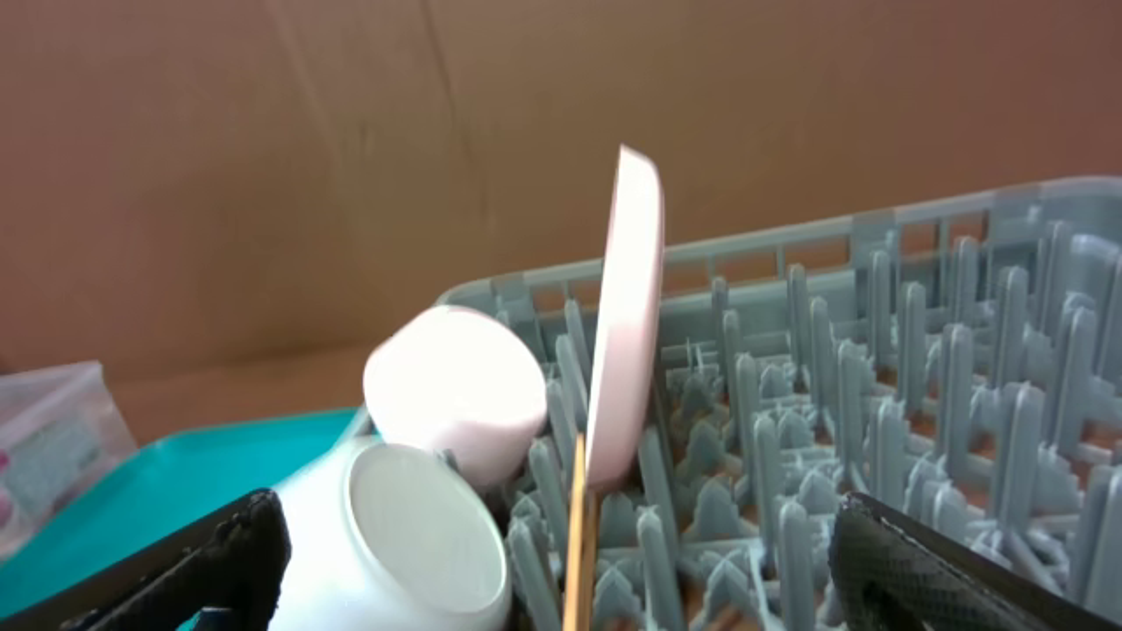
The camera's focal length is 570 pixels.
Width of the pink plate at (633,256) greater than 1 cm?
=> Yes
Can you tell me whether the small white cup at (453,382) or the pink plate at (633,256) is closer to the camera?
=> pink plate
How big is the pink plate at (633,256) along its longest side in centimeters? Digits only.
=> 15.3
